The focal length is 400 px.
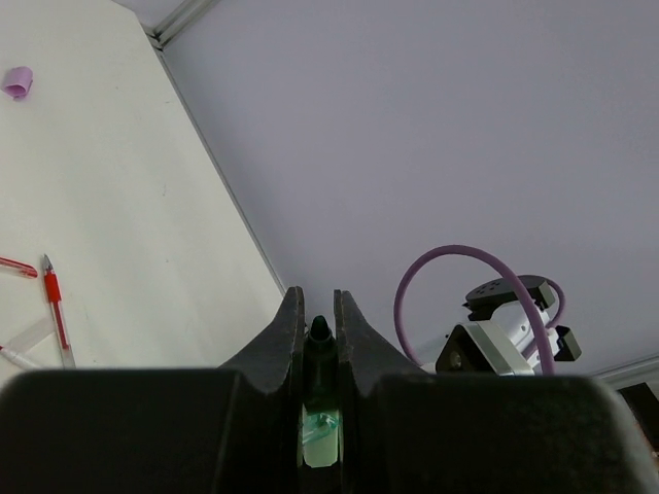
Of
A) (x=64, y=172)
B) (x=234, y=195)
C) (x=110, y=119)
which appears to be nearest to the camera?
(x=64, y=172)

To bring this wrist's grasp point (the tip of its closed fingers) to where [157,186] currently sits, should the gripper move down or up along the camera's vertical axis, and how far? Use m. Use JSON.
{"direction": "up", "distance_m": 0.119}

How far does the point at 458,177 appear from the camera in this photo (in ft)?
2.442

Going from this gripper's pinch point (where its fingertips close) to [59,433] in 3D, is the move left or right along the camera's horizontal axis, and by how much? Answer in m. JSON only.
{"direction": "left", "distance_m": 0.019}

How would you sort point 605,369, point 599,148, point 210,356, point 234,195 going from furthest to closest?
point 234,195
point 605,369
point 599,148
point 210,356

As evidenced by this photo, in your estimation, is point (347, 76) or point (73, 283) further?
point (347, 76)

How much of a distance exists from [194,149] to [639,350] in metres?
0.887

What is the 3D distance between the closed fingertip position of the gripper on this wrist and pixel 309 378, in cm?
4.0

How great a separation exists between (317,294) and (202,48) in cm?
58.9

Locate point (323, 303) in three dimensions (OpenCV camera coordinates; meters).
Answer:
(-0.016, 0.114, 0.878)

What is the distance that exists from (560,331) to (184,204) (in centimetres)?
56.7

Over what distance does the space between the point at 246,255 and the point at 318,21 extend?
0.475 meters

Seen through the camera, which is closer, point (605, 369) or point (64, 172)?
point (64, 172)

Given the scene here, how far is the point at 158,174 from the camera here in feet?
2.092

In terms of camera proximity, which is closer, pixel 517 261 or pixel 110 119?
pixel 110 119

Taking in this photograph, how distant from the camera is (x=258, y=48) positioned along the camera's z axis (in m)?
0.821

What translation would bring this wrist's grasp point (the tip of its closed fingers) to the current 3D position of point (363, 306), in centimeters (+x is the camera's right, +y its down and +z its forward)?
(7.1, 9.8, 70.0)

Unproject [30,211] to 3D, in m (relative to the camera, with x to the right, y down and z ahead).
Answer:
(-0.326, -0.043, 0.430)

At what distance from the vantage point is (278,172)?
856 millimetres

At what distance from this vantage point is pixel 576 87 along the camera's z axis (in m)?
0.660

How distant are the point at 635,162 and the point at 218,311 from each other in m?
0.716

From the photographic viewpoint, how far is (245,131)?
2.831ft

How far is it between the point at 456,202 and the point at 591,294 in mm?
289

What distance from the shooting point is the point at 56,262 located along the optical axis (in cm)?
42.9

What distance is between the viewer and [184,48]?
0.874 metres

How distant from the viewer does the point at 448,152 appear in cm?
74.2

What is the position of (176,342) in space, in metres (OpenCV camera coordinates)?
(-0.202, 0.119, 0.521)
